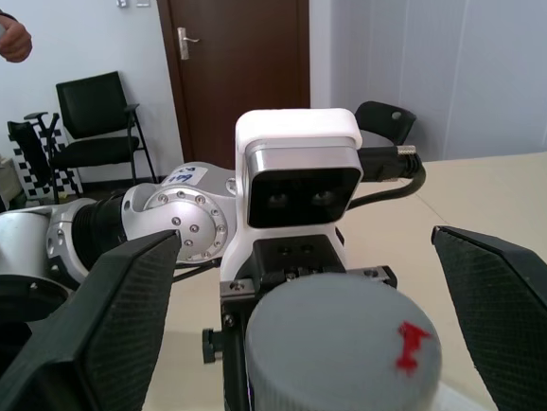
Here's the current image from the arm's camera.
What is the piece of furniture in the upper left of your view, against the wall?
It's a black chair with armrests.
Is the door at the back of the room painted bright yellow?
No, the door is dark brown.
If I drew a straight line from the lid located at 342,349 to point 324,401, how long would it be? No need to be exact.
11 mm
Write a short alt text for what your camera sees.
A gray round-topped object with a red mark sits between black gripper fingers, facing a white robot arm in a room with black chairs.
Point 376,271 and the lid located at 342,349: which one is nearer to the camera?
the lid located at 342,349
